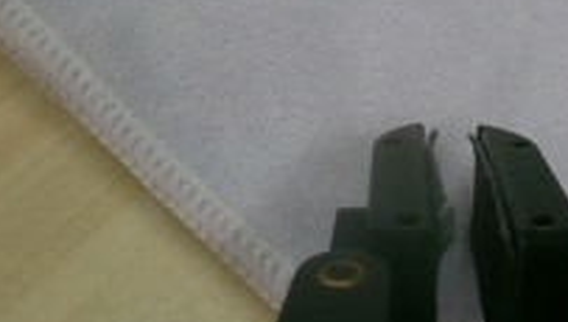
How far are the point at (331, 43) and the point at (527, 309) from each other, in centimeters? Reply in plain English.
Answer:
The 3D distance between the point at (331, 43) and the point at (527, 309) comes to 7.1 cm.
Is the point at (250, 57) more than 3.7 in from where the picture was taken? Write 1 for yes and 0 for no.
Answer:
1
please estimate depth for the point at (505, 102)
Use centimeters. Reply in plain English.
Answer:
The distance from the camera to the point at (505, 102) is 12.7 cm.
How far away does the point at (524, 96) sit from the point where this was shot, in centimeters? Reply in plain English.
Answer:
The range from the camera to the point at (524, 96) is 12.9 cm.
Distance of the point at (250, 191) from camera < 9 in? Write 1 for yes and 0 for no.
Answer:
1
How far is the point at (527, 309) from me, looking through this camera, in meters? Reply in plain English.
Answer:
Seen from the camera, the point at (527, 309) lies at a depth of 0.073 m.
